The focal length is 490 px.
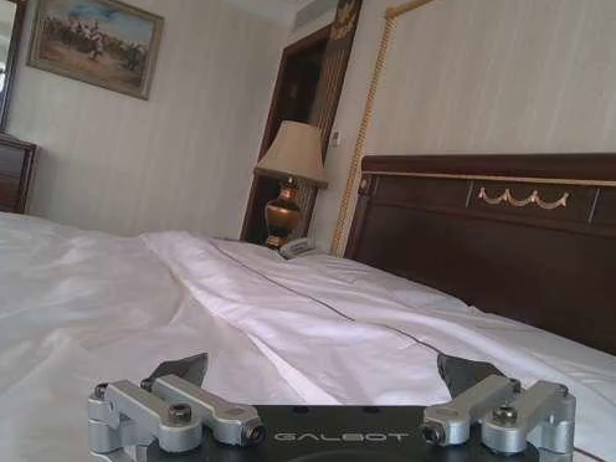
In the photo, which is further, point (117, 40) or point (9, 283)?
point (117, 40)

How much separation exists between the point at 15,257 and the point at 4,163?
2284 millimetres

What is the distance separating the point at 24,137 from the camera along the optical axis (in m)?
3.287

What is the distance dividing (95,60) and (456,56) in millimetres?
2540

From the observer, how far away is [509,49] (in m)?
1.812

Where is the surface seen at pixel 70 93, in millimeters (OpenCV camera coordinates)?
(-1652, -953, 3374)

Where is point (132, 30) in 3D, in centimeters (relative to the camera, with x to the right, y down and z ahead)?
(-125.1, -142.7, 348.4)

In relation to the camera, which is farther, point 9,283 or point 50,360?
point 9,283

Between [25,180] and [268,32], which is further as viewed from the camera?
[268,32]

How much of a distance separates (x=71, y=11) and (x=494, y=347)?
11.902 feet

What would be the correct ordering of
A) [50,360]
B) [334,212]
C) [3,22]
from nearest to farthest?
[50,360] → [334,212] → [3,22]

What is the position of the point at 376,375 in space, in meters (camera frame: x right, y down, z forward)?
(0.088, 0.186, 0.618)

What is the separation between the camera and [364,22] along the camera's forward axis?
2.854m

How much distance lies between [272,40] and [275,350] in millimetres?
3676

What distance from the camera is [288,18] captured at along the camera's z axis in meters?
3.956

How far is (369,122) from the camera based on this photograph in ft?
8.481

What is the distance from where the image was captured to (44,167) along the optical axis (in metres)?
3.360

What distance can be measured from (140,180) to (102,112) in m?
0.545

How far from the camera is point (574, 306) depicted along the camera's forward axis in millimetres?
1354

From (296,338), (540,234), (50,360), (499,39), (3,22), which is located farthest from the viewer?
(3,22)

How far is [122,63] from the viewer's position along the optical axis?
3489 mm

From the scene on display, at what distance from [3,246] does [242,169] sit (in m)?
2.985

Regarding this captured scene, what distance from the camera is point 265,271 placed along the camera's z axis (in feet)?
3.858
